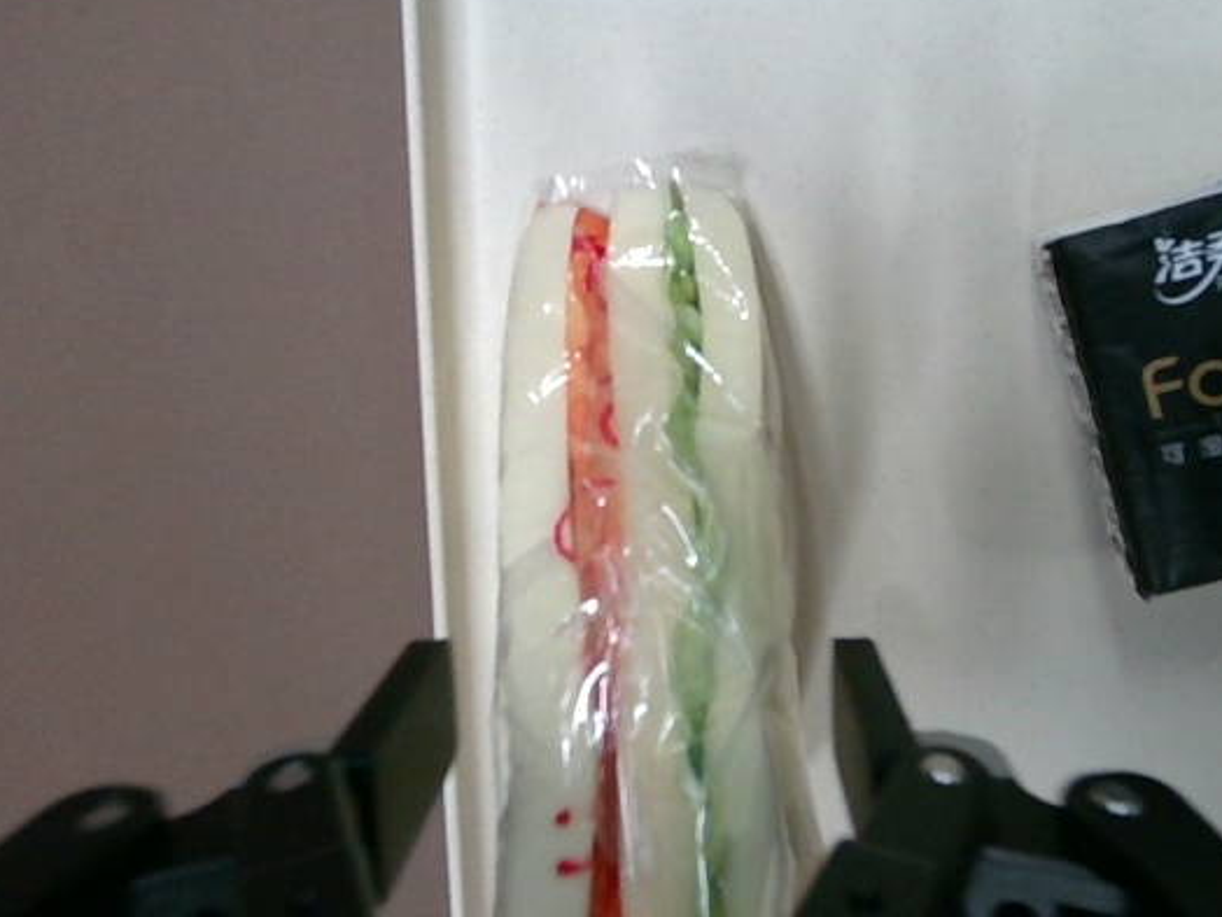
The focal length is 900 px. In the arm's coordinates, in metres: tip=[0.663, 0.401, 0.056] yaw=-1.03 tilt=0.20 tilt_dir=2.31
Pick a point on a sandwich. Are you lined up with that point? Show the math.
Sandwich: pixel (644, 570)
Where the gripper would land: (648, 667)
Error right in the picture ≈ -0.001 m
Error up in the picture ≈ 0.016 m
Picture right, in the arm's axes = (cos(yaw), sin(yaw)) = (cos(-1.03), sin(-1.03)) = (0.515, -0.857)
Picture up, in the arm's axes = (-sin(yaw), cos(yaw)) = (0.857, 0.515)
Move = error right × picture right + error up × picture up = -0.001 × (0.515, -0.857) + 0.016 × (0.857, 0.515) = (0.013, 0.009) m
New position = tip + move = (0.663, 0.401) + (0.013, 0.009) = (0.676, 0.410) m
Distance to move = √(0.013² + 0.009²) = 0.016 m
Lined up (within 0.02 m)? 0.016 < 0.02, so yes
